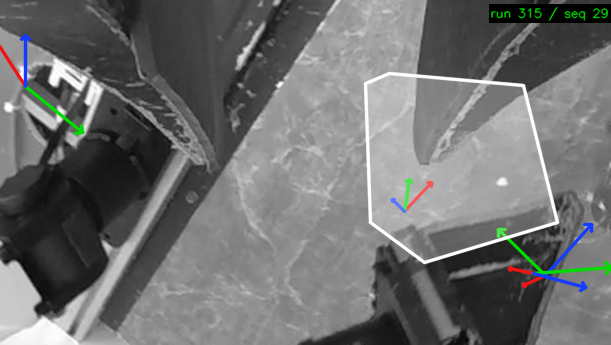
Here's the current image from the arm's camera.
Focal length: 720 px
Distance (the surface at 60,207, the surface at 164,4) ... 43.3 cm
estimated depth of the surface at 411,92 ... 45.2 cm
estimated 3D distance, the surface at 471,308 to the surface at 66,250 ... 31.1 cm
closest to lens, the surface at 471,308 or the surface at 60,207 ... The surface at 471,308
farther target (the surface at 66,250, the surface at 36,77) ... The surface at 36,77
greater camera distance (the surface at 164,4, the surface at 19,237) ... The surface at 19,237
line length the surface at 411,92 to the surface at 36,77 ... 32.0 cm
